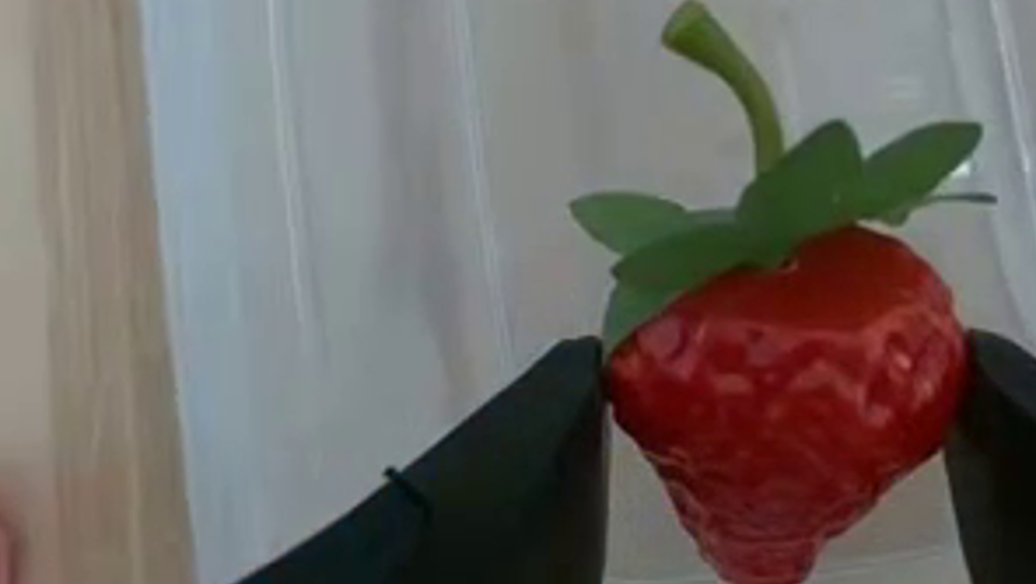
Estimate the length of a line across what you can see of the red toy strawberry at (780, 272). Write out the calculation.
Actual size ≈ 3.9 cm
Edge pixels: (676, 509), (846, 125)
Size in pixels = √((846 - 676)² + (509 - 125)²) = 420 px
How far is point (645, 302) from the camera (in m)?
0.097
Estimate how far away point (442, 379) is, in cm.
17.2
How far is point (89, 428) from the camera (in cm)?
18.3
